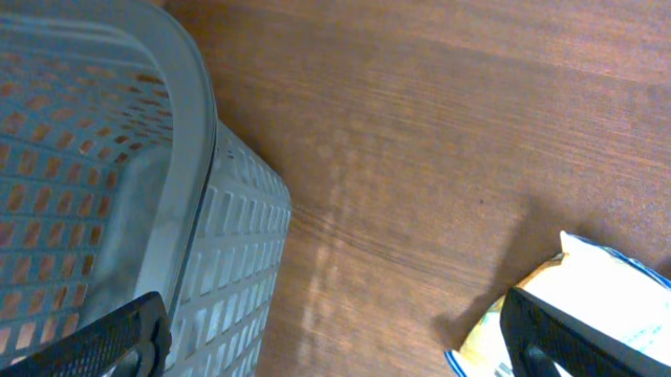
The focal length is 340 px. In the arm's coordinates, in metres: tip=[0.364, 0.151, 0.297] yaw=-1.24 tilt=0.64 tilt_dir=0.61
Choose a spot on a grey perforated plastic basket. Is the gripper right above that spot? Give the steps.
Grey perforated plastic basket: at (127, 168)
Going straight down, the gripper lands at: (389, 260)
Error right in the image ≈ -0.333 m
Error up in the image ≈ 0.113 m
Image right, in the arm's axes = (cos(yaw), sin(yaw)) = (cos(-1.24), sin(-1.24)) = (0.325, -0.946)
Image up, in the arm's axes = (-sin(yaw), cos(yaw)) = (0.946, 0.325)
Move = error right × image right + error up × image up = -0.333 × (0.325, -0.946) + 0.113 × (0.946, 0.325) = (-0.001, 0.352) m
Target = tip + move = (0.364, 0.151) + (-0.001, 0.352) = (0.363, 0.503) m
Distance to move = √((-0.001)² + 0.352²) = 0.352 m
Lined up (within 0.02 m)? 0.352 ≥ 0.02, so no
